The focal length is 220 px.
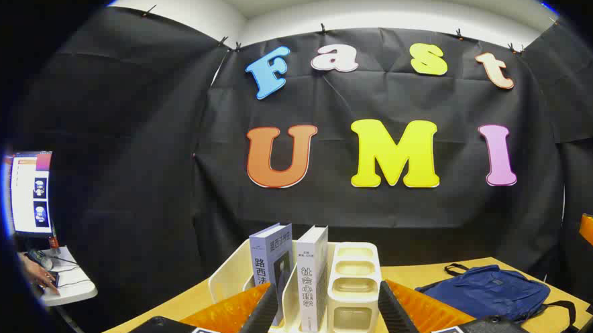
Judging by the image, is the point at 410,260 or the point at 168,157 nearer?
the point at 410,260

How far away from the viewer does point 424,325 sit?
0.059 meters

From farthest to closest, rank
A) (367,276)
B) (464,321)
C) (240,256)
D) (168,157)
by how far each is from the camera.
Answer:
(168,157) → (240,256) → (367,276) → (464,321)

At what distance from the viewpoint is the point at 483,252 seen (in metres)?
0.523

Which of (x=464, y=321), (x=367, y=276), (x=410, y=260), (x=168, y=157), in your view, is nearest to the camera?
(x=464, y=321)

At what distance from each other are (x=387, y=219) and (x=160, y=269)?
3.048ft

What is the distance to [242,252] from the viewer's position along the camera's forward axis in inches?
18.51

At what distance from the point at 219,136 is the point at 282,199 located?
0.428 m

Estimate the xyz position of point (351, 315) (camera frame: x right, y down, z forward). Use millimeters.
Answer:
(80, 274, 256)

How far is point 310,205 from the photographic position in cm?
76.1

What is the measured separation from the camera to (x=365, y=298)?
0.843 ft

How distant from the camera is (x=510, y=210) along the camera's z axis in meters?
0.494

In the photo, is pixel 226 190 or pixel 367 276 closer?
pixel 367 276

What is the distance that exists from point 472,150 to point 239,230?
1001mm

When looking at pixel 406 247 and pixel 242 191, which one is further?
pixel 242 191

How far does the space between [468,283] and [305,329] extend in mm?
377

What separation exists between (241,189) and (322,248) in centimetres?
54.1

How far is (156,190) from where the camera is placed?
0.718 metres

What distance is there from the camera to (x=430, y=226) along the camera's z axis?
61.7cm

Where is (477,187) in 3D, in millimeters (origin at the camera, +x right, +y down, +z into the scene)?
(662, 63, 575)

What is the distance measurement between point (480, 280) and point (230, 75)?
1.321 m

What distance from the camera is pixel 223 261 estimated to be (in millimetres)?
820

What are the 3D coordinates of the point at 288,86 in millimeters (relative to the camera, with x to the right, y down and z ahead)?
(-46, -399, 878)
